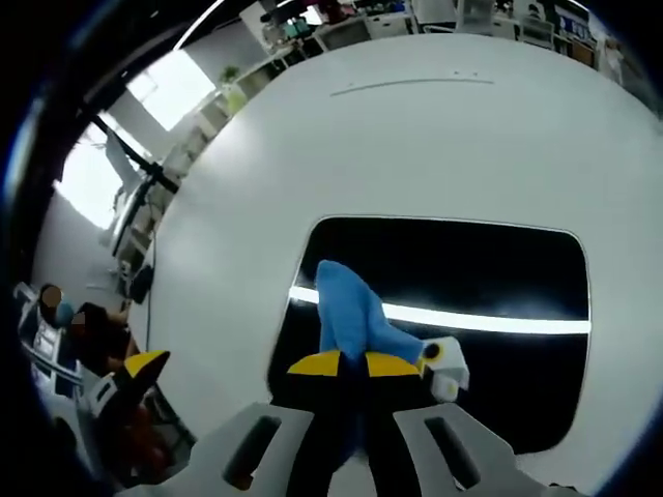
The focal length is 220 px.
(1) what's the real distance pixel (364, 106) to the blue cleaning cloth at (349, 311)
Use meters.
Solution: That's roughly 0.298 m.
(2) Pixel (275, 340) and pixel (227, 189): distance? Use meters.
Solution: About 0.269 m, straight-line.
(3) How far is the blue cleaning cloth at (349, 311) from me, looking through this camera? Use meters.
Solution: 0.118 m or so.
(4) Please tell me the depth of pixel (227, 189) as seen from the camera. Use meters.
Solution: Estimated at 0.312 m.
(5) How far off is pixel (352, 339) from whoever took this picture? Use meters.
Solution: Approximately 0.109 m.
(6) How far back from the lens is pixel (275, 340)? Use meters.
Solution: 0.159 m from the camera.
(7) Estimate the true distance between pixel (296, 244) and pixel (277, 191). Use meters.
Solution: My estimate is 0.093 m.
